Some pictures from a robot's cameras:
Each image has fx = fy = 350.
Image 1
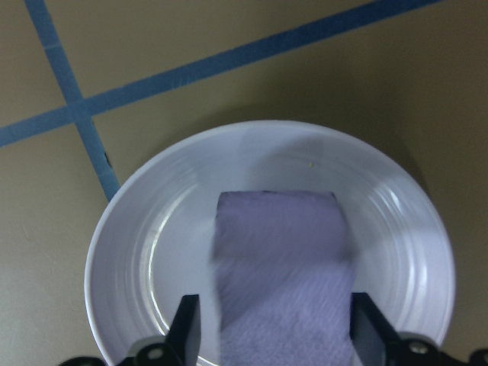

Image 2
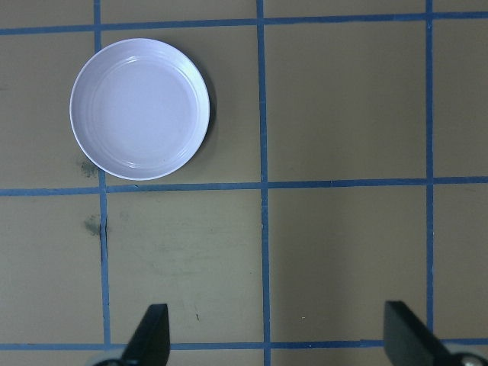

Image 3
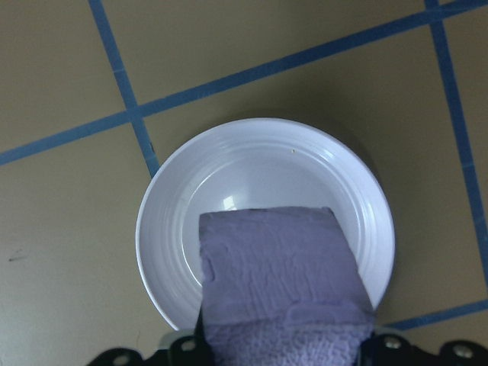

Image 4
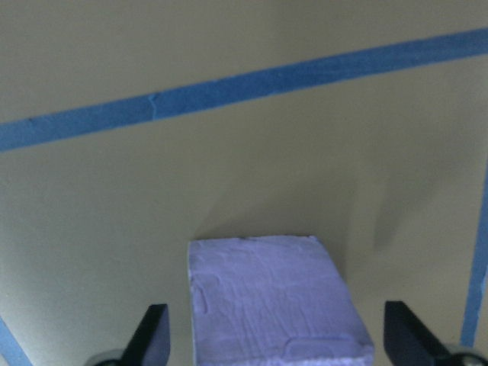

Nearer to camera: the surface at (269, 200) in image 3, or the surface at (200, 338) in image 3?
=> the surface at (200, 338) in image 3
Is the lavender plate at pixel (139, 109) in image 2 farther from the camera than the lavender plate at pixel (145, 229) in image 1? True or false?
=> true
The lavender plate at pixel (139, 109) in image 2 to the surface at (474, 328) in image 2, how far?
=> about 58.6 cm
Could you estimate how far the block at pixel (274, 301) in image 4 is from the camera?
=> about 12.2 cm
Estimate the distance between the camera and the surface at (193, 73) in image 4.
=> about 12.8 cm
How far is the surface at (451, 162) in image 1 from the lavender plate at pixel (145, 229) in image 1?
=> about 18.2 cm
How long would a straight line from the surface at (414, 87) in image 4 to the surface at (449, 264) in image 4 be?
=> about 9.9 cm
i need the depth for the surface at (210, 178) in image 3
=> about 28.1 cm
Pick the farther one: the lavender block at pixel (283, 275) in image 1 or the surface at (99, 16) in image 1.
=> the surface at (99, 16) in image 1
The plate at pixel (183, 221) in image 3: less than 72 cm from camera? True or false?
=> true
